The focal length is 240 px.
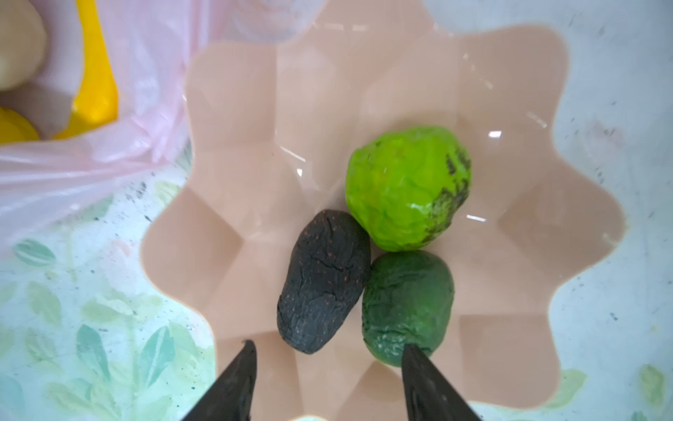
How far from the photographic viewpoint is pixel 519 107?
0.448 feet

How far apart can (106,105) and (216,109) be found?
9.7 centimetres

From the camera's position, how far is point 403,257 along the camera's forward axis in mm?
146

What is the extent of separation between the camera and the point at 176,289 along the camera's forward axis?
0.428 feet

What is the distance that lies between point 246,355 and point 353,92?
15.1 centimetres

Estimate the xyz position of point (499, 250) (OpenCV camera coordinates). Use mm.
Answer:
(119, 19, 166)

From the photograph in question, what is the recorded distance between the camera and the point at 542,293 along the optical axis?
0.148 m

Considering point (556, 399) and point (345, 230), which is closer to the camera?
point (345, 230)

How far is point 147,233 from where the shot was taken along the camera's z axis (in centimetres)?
12.1

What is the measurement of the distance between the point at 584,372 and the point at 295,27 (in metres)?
0.365

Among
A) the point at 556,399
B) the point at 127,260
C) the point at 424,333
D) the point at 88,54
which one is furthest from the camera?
the point at 556,399

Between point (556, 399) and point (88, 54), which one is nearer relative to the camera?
point (88, 54)

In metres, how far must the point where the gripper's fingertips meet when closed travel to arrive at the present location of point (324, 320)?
0.047

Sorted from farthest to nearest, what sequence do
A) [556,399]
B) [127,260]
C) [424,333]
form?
[556,399] → [127,260] → [424,333]

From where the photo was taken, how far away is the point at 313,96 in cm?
15.0

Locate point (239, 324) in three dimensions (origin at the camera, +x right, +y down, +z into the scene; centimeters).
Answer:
(-5.8, 6.2, 15.2)

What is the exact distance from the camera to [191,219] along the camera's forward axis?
13.5cm

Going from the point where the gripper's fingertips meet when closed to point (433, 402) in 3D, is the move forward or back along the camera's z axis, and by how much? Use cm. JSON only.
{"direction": "back", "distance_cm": 2.8}

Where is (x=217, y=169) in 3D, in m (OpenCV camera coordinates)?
(-0.067, -0.029, 0.141)

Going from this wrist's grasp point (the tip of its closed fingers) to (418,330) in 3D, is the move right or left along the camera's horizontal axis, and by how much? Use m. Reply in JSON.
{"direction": "right", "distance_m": 0.050}

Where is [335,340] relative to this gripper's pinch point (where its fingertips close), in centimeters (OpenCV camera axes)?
(0.5, 3.2, 8.0)

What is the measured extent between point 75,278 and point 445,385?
0.269m

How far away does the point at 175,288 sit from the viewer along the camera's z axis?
0.130m

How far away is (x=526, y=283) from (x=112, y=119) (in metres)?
0.300

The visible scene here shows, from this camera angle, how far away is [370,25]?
0.422 ft

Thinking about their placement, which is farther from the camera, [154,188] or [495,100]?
[154,188]

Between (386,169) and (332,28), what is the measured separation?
8.0 centimetres
